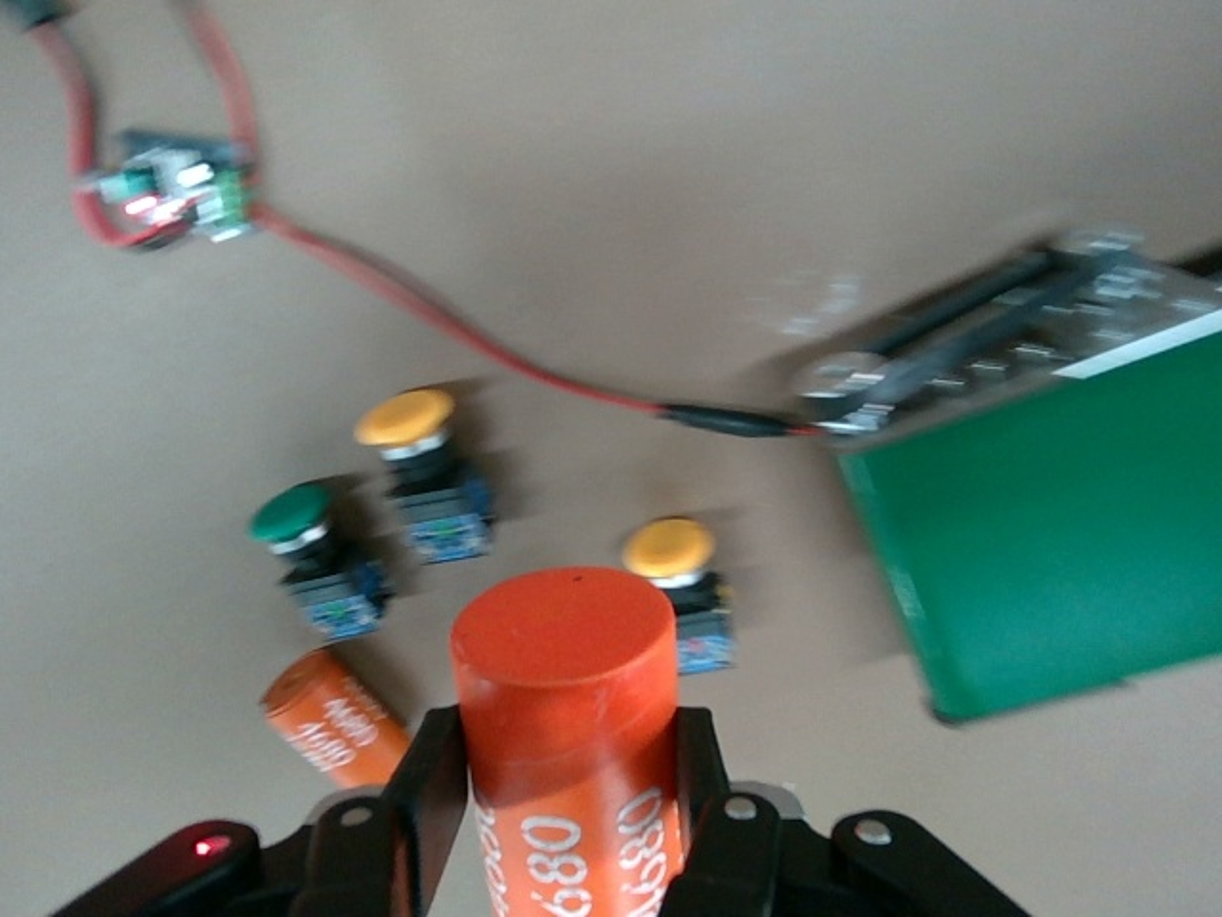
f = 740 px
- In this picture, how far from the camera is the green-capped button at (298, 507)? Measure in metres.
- 0.355 metres
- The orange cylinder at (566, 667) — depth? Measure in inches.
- 5.3 inches
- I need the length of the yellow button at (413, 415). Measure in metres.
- 0.044 metres
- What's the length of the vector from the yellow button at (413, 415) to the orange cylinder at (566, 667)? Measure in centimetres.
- 21.4 centimetres
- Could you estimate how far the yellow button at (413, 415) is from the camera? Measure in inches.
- 12.8 inches
